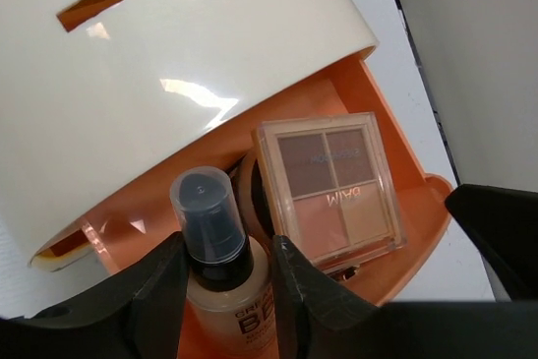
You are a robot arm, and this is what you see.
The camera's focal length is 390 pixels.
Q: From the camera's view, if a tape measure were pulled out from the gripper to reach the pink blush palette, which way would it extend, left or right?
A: Right.
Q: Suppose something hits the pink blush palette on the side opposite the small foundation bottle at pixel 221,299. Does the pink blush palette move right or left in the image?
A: Left.
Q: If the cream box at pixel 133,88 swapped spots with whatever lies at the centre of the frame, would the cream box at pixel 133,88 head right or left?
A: Right.
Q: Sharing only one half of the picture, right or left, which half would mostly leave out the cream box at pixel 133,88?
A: Right.
